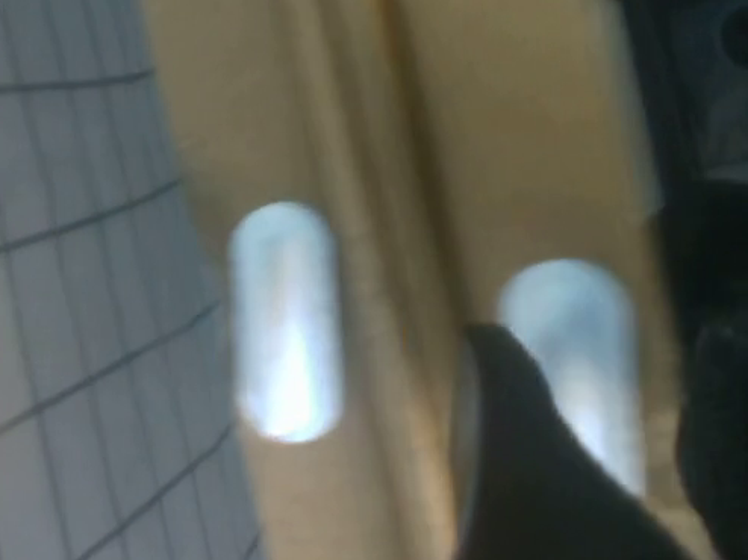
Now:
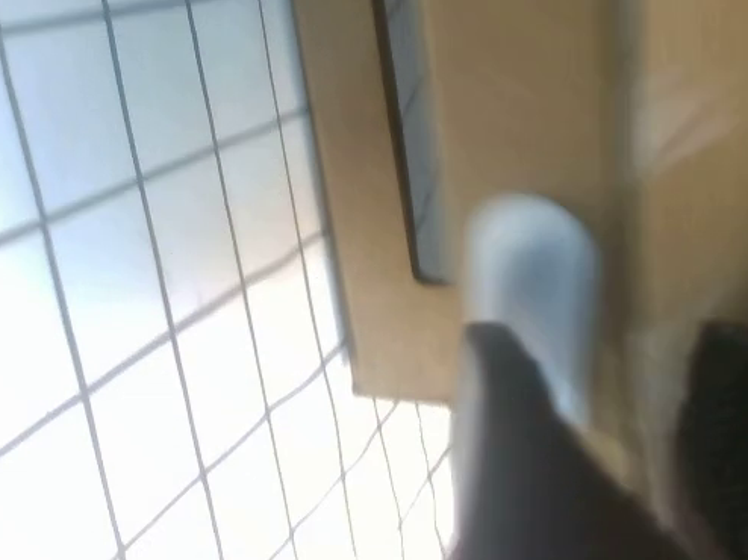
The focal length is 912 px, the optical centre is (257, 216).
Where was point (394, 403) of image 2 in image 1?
out of view
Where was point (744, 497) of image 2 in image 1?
on the gripper
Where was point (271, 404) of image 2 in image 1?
out of view
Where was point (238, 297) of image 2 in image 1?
out of view
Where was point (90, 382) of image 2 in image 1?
out of view
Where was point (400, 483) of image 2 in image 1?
out of view
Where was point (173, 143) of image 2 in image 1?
out of view
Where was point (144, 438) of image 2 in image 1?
out of view
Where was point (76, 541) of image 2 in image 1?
out of view
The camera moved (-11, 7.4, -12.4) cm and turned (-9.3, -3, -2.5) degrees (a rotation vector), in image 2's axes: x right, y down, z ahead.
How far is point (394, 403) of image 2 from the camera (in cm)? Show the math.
Match in image 1: out of view, so can't triangulate
Depth by eye ≈ 40.6 cm
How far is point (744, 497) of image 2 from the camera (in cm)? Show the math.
Match in image 1: it moves with the camera, so can't triangulate
Depth by eye ≈ 10.5 cm
